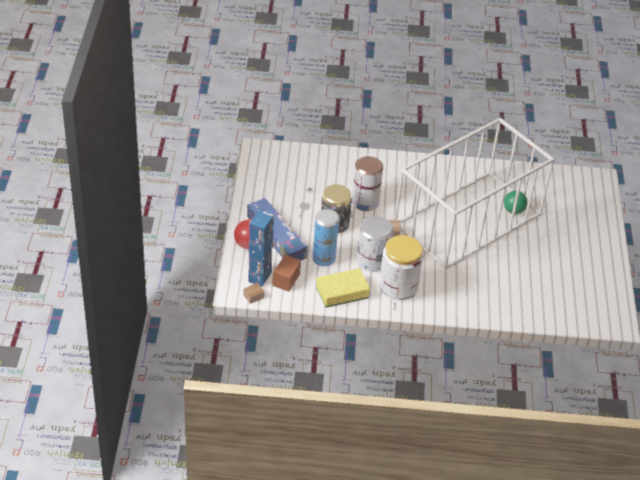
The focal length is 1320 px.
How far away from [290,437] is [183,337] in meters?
1.152

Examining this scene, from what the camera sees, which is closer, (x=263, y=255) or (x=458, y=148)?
(x=263, y=255)

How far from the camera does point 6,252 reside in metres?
3.859

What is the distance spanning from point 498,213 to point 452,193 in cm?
18.8

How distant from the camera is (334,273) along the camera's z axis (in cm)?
288.1

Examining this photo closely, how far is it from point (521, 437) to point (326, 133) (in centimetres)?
197.6

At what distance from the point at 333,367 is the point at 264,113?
1101mm

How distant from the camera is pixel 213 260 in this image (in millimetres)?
3881

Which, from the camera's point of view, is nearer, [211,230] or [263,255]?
[263,255]

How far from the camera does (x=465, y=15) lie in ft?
15.846

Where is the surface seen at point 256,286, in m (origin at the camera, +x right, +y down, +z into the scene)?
(-0.138, 0.101, 2.858)

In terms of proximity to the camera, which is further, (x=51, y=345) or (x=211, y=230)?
(x=211, y=230)

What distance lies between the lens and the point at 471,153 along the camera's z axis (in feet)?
14.057

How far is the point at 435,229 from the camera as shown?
3.045 metres

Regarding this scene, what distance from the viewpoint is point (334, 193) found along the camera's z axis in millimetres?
2963

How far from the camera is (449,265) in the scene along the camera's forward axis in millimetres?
2953

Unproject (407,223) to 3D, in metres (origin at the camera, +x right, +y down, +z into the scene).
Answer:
(0.203, -0.038, 3.054)

